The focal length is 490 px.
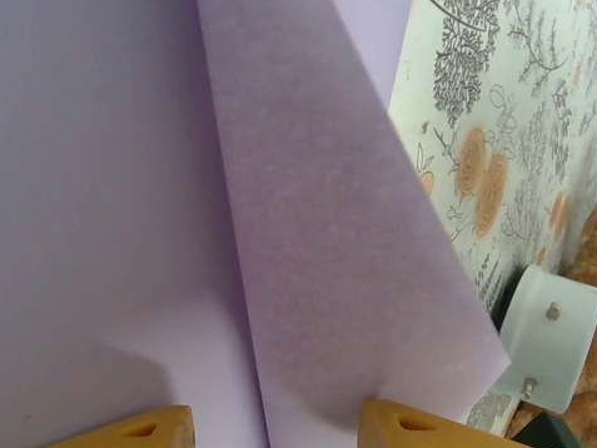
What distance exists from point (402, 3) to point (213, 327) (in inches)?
3.72

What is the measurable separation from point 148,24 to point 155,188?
0.083 ft

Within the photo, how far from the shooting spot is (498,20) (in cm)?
18.9

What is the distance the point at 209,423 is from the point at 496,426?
1.264 ft

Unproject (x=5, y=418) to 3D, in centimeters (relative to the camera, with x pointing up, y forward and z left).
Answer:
(-2.9, 6.9, 4.3)

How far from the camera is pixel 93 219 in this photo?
7.3cm

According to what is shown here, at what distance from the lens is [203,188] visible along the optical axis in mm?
90

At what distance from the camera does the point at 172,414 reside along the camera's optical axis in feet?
0.271

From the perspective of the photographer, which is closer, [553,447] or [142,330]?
[142,330]

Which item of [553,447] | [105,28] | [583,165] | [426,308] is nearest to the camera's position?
[105,28]

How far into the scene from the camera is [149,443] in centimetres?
7.2

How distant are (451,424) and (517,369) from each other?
24.0cm

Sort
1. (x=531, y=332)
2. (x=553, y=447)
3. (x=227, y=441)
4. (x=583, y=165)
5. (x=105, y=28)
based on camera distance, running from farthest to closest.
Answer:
(x=583, y=165)
(x=531, y=332)
(x=553, y=447)
(x=227, y=441)
(x=105, y=28)

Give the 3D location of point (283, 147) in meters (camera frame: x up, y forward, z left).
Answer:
(0.013, 0.083, 0.003)

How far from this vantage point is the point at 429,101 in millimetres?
159

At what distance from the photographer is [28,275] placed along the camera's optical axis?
0.067m

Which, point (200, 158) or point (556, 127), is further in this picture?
point (556, 127)

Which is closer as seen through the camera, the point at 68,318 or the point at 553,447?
the point at 68,318

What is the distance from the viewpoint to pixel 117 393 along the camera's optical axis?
0.084m

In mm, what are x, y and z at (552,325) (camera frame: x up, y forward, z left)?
(-57, 283, -142)

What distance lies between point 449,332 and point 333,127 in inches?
1.79

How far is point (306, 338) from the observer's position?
0.098 meters

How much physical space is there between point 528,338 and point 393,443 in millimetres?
245
